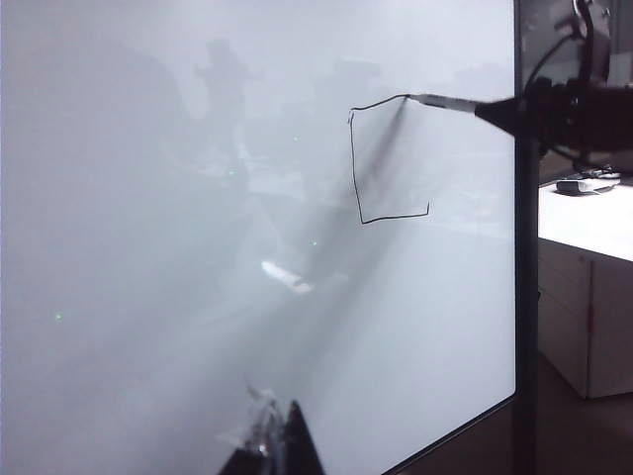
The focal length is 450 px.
* **forward gap from fingertips along the approach axis to the whiteboard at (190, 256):** 31.8 cm
* **the whiteboard side relative to gripper (left/right):** Left
